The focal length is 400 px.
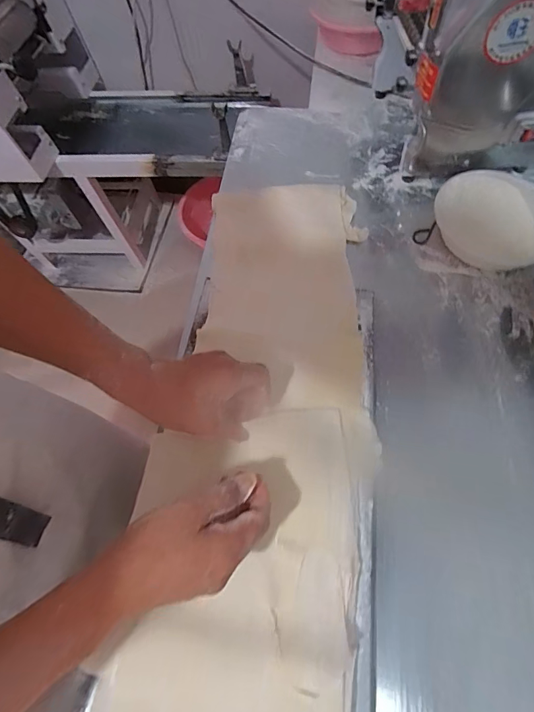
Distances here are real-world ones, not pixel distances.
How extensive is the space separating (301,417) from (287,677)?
228mm

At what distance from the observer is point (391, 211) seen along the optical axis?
66.5 centimetres

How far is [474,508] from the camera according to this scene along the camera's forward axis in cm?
51.6

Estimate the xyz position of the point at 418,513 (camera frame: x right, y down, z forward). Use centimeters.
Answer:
(19.8, 18.9, 54.3)

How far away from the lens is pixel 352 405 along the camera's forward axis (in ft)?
1.698

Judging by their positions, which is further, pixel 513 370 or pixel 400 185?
pixel 400 185

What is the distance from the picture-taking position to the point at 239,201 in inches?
26.59

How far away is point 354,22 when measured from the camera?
772 millimetres

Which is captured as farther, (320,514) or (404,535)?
(404,535)

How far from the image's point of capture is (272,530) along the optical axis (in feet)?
1.546

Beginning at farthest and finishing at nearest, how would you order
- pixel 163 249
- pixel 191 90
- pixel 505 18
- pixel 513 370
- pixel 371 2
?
pixel 163 249 → pixel 191 90 → pixel 371 2 → pixel 513 370 → pixel 505 18

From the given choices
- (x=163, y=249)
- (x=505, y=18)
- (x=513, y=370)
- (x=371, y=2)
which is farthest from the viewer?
(x=163, y=249)

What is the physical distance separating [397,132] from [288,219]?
0.327 meters

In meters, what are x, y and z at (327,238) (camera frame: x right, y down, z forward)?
(0.103, -0.203, 0.626)

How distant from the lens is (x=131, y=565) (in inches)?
13.38

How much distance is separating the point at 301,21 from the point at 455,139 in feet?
2.101

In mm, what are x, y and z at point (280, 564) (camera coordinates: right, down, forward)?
(19, 201, 461)

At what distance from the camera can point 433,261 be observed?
620 mm

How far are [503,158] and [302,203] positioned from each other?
40.2cm

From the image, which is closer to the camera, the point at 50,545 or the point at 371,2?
the point at 50,545

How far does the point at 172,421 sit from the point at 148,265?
1.375 m

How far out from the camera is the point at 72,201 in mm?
1379

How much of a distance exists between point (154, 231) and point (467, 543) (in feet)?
5.430
